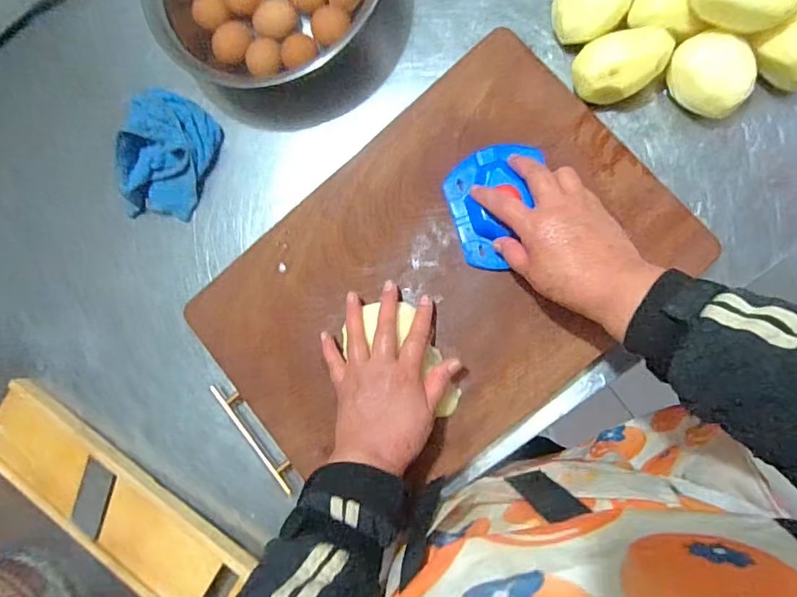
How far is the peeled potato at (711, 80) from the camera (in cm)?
50.9
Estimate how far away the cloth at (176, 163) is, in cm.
60.8
